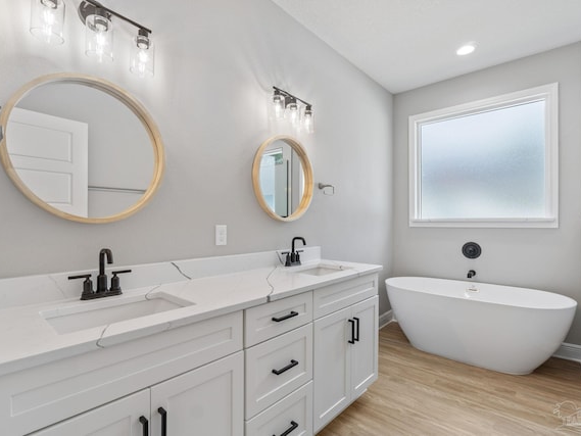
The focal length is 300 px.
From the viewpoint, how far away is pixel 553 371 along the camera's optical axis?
2463mm

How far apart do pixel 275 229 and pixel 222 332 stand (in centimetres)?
108

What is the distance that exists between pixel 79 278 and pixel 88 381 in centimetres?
56

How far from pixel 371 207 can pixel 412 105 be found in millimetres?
1368

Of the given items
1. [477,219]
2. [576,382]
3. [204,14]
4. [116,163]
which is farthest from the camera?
[477,219]

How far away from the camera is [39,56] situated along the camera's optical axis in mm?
1135

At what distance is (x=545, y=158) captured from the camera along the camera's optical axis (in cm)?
283

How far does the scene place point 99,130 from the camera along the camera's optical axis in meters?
1.31

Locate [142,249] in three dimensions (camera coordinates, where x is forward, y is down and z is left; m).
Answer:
(1.43, 0.15, 0.70)

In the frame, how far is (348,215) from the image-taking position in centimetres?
286

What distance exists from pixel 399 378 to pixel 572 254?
6.16 ft

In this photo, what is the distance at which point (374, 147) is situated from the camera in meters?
3.30

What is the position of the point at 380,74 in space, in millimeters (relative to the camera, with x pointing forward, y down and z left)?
(3178, -1490, -928)

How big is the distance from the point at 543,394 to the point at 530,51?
111 inches

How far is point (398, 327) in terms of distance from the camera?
337 cm

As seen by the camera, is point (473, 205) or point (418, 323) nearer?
point (418, 323)

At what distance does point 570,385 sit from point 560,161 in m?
1.81

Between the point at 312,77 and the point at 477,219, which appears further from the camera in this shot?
the point at 477,219

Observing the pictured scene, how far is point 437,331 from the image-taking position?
261 cm

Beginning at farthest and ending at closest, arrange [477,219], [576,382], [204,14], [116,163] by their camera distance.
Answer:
1. [477,219]
2. [576,382]
3. [204,14]
4. [116,163]

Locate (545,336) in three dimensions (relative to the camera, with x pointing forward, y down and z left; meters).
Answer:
(2.22, 0.85, -1.82)

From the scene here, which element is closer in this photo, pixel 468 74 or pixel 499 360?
pixel 499 360

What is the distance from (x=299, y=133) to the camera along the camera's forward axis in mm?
2321
